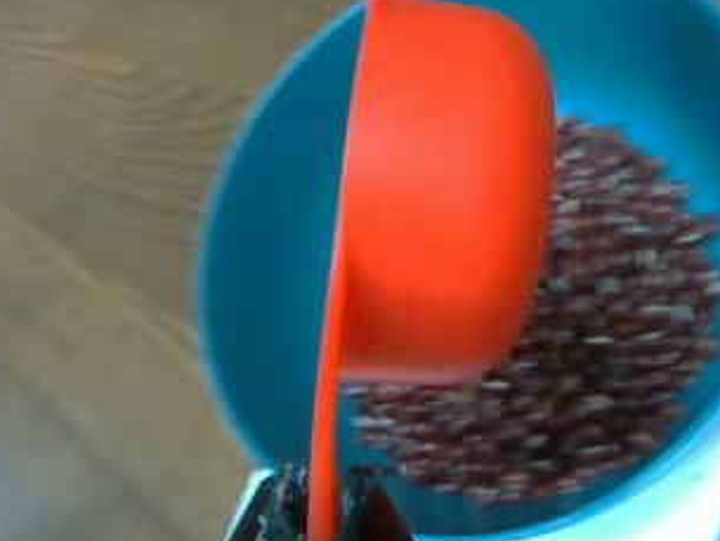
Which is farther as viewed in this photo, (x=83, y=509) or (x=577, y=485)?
(x=83, y=509)

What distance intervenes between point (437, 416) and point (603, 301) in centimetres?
5.9

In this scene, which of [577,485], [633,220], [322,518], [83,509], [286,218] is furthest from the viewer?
[83,509]

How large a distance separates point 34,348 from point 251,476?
0.575 feet

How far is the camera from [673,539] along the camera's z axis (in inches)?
8.80

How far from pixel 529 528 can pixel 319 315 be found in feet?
0.39

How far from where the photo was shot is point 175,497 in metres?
0.34

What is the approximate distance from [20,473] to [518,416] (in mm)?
294

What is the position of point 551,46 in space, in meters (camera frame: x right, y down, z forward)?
(0.061, -0.072, 0.243)

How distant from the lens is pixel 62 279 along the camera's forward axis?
0.44m

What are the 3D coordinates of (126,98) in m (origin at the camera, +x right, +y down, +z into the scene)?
(-0.146, -0.107, 0.470)

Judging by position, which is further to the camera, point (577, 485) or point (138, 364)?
point (138, 364)

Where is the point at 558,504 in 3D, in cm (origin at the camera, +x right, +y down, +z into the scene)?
(5.2, 6.1, 20.4)

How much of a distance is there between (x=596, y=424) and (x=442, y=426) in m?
0.04

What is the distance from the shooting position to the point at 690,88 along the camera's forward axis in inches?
8.50

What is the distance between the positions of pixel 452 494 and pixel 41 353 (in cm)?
29.1

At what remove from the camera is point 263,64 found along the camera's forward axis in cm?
41.8

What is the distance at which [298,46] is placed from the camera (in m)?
0.41

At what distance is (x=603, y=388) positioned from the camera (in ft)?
0.70

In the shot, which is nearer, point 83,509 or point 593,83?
point 593,83

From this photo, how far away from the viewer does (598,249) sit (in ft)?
0.76

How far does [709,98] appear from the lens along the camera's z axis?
0.687 ft

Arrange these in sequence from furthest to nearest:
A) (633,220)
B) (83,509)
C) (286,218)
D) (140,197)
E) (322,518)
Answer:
1. (140,197)
2. (83,509)
3. (286,218)
4. (633,220)
5. (322,518)
